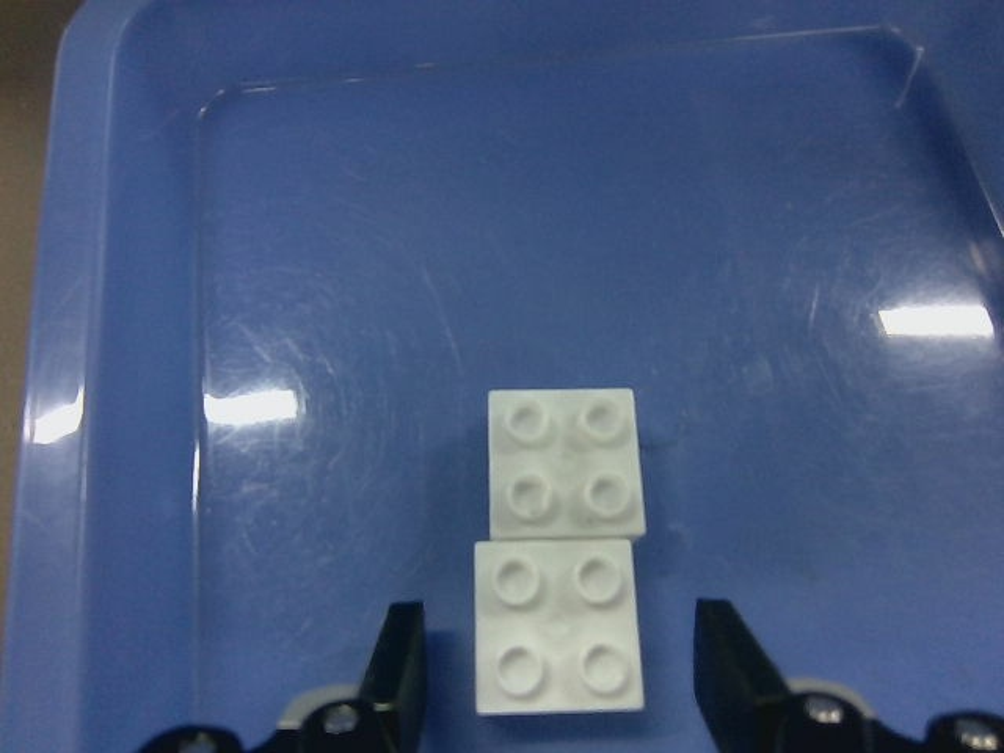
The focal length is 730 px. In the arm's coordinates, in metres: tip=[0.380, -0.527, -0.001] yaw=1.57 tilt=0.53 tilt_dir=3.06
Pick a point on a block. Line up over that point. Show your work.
Block: at (556, 612)
Where the gripper would land: (558, 639)
Error right in the image ≈ -0.003 m
Error up in the image ≈ 0.004 m
Image right, in the arm's axes = (cos(yaw), sin(yaw)) = (cos(1.57), sin(1.57)) = (0.001, 1.000)
Image up, in the arm's axes = (-sin(yaw), cos(yaw)) = (-1.000, 0.001)
Move = error right · image right + error up · image up = -0.003 · (0.001, 1.000) + 0.004 · (-1.000, 0.001) = (-0.004, -0.003) m
Target = tip + move = (0.380, -0.527) + (-0.004, -0.003) = (0.376, -0.530) m
Length of the move = √((-0.004)² + (-0.003)²) = 0.005 m
Already lined up (within 0.02 m)? 0.005 < 0.02, so yes
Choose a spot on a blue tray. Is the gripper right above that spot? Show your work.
Blue tray: at (336, 220)
Where the gripper would land: (558, 639)
Error right in the image ≈ -0.057 m
Error up in the image ≈ 0.108 m
Image right, in the arm's axes = (cos(yaw), sin(yaw)) = (cos(1.57), sin(1.57)) = (0.001, 1.000)
Image up, in the arm's axes = (-sin(yaw), cos(yaw)) = (-1.000, 0.001)
Move = error right · image right + error up · image up = -0.057 · (0.001, 1.000) + 0.108 · (-1.000, 0.001) = (-0.108, -0.057) m
Target = tip + move = (0.380, -0.527) + (-0.108, -0.057) = (0.272, -0.584) m
Length of the move = √((-0.108)² + (-0.057)²) = 0.122 m
Lined up (within 0.02 m)? 0.122 ≥ 0.02, so no
